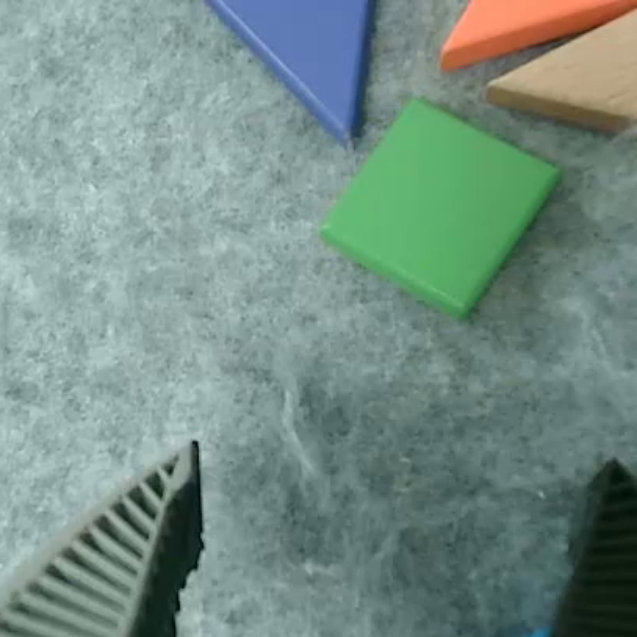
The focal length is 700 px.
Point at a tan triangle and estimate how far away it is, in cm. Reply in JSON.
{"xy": [614, 79], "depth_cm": 14.0}
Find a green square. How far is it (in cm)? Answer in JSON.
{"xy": [440, 204], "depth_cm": 14.3}
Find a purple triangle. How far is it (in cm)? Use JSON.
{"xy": [310, 39], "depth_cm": 15.7}
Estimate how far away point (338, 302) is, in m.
0.15
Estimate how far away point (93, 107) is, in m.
0.18
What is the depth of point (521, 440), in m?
0.14
